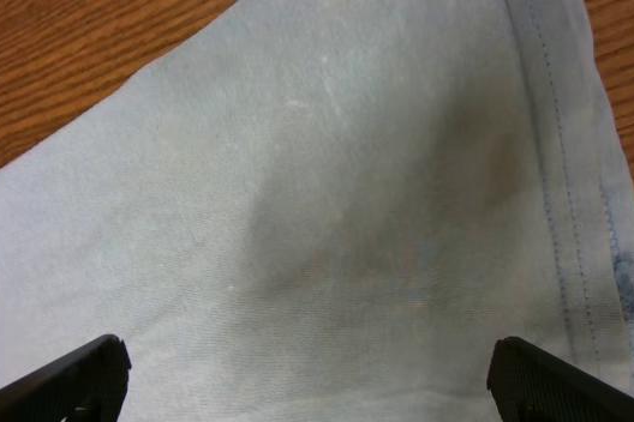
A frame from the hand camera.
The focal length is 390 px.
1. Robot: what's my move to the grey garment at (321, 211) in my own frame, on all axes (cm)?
right by 0.4, up by 1.1, forward by 6.3
